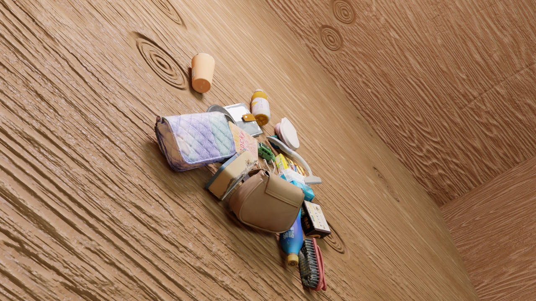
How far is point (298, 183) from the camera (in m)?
1.242
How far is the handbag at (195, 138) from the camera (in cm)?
94.3
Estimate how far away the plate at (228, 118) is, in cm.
110.3
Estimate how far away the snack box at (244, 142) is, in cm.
111.5
